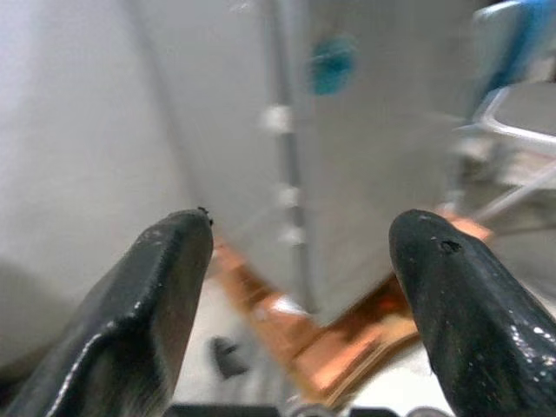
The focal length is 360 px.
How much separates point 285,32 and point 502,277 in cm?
37.2

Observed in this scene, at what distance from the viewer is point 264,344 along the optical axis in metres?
0.898

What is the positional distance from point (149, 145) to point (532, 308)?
88.0 cm

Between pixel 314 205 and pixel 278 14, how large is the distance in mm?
244

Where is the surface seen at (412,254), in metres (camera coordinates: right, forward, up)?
(0.032, 0.085, -0.011)

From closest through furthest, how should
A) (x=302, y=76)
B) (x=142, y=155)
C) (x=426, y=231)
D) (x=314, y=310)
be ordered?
(x=426, y=231) < (x=302, y=76) < (x=314, y=310) < (x=142, y=155)

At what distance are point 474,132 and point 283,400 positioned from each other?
2.754 ft

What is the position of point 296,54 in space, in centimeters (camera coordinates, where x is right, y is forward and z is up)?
(1.8, 38.2, 16.7)

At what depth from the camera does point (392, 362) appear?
2.772 feet

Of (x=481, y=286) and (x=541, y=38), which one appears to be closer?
(x=481, y=286)

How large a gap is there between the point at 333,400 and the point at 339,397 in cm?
2.2

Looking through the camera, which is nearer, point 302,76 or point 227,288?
point 302,76

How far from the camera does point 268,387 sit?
830 mm

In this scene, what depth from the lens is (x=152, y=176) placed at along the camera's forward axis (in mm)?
880

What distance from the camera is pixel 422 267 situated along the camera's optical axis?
80 mm

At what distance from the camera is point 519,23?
92.7 cm

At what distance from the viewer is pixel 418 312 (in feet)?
0.282

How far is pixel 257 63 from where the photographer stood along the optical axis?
0.435m

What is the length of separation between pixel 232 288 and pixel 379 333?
1.304 feet

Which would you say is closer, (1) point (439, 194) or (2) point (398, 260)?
(2) point (398, 260)

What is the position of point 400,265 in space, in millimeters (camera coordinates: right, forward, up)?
(32, 95, -16)

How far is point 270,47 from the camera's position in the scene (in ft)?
1.319

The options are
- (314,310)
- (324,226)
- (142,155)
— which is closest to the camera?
(324,226)
